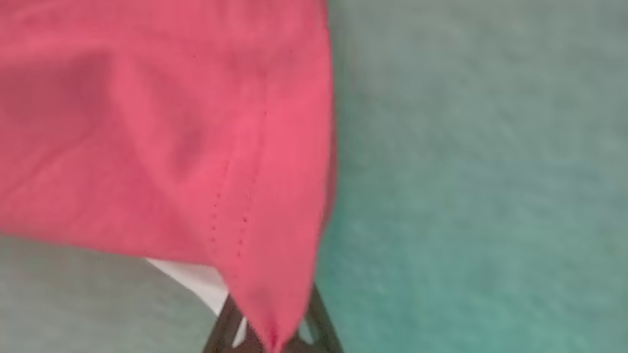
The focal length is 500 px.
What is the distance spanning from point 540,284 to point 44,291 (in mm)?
122

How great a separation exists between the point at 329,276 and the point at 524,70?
0.059m

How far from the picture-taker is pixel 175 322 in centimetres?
12.0

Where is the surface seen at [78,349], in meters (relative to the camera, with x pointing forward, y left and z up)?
(0.124, 0.063, -0.046)

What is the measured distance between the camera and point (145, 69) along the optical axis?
11.5 centimetres

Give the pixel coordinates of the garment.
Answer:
(73,88)

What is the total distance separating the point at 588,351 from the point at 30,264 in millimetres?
137

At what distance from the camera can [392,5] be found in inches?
4.39

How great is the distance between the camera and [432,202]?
4.40 inches

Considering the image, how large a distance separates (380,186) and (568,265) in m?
0.043

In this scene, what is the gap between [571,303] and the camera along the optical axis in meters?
0.111

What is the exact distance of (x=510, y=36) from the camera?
10.9cm

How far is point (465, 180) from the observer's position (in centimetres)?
11.0

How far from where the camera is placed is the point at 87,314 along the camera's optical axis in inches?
4.85

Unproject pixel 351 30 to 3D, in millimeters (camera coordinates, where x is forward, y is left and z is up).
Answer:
(113, -8, 31)
